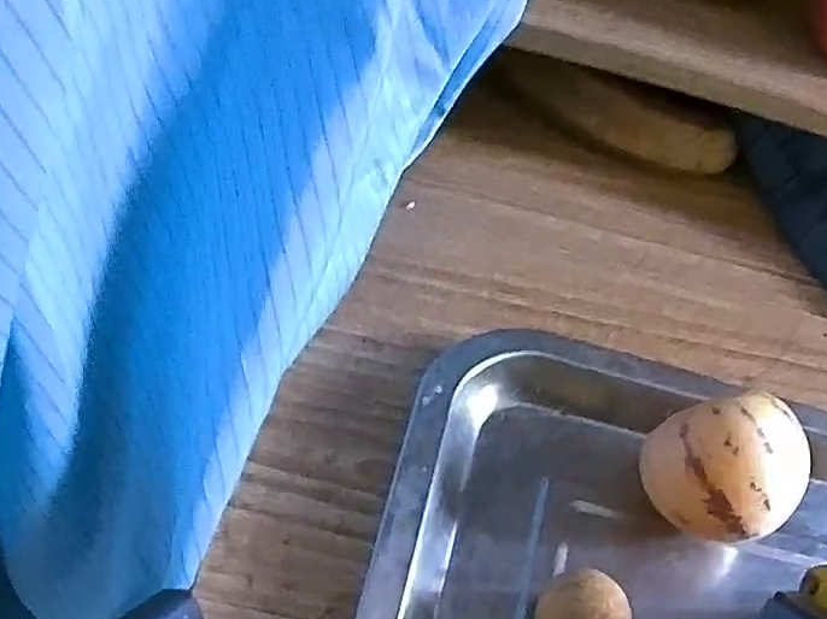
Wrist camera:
[request] With the camera turning leftward, would whatever is at the centre of the current view leave the shot earlier or later than the striped pepino melon located at [725, 469]?
[reply] later
[request] After flipping this image so left swaps with right, is the striped pepino melon located at [725, 469] on the left or right?
[reply] left
